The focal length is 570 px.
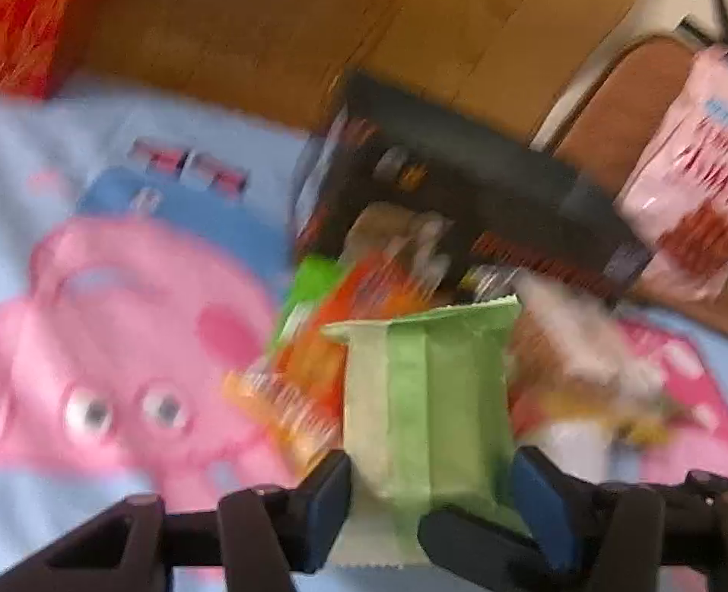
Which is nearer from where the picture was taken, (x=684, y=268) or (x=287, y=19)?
(x=287, y=19)

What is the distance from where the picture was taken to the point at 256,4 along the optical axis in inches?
15.21

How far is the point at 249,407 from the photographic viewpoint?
0.202 metres

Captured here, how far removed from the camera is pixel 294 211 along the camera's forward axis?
0.315m

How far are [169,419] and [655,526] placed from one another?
0.157 meters

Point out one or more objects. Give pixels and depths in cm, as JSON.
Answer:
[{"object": "green snack packet", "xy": [430, 409], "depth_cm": 15.8}, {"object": "cartoon-print bed sheet", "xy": [49, 493], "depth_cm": 14.5}, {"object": "brown chair", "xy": [620, 112], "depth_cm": 47.1}, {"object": "orange packet", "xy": [313, 361], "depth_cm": 19.9}, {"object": "black box", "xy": [483, 204], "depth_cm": 26.4}, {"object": "pink snack bag", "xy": [711, 181], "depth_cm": 42.6}]

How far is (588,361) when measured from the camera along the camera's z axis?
0.224m

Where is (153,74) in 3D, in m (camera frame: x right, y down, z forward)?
(-0.167, -0.171, 0.395)

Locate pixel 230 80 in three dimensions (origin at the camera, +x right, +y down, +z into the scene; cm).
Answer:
(-10.8, -16.8, 41.4)

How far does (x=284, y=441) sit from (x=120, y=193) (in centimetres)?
15.8

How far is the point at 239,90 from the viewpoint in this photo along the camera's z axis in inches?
16.41

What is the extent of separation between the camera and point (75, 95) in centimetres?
32.6

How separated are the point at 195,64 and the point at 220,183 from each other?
156mm

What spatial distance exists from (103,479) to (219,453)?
42 millimetres

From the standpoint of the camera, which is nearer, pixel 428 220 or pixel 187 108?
pixel 428 220

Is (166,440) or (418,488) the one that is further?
(166,440)

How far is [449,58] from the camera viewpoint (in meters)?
0.439

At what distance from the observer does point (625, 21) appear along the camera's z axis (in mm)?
425
